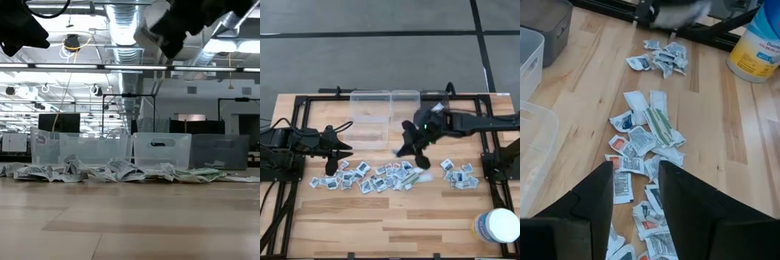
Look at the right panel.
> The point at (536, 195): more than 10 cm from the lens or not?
yes
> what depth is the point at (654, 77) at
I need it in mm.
Around 513 mm.
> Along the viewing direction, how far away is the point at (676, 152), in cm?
Approximately 39.5 cm.
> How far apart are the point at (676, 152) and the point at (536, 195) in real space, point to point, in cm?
22.5 cm
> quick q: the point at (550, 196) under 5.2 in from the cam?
no
